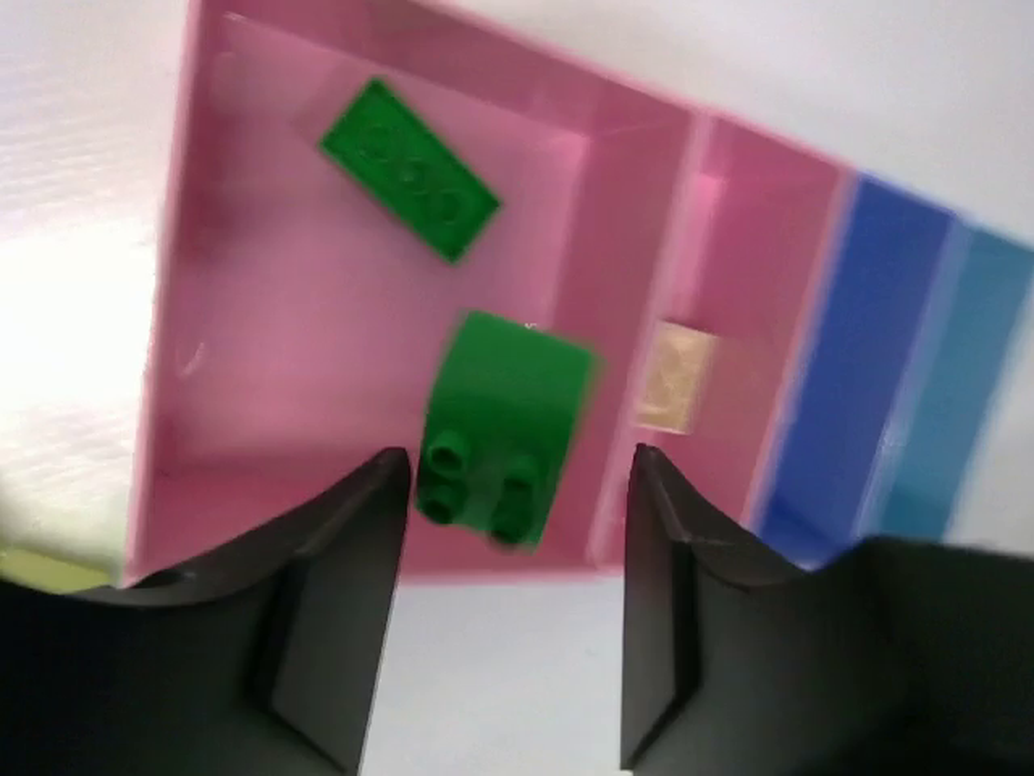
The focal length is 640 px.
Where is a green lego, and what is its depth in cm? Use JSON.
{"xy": [378, 141], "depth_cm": 22.2}
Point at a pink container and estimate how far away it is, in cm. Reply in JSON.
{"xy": [307, 314], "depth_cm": 23.7}
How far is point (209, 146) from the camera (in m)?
0.208
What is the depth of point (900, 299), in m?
0.290
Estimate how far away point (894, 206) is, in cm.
28.0
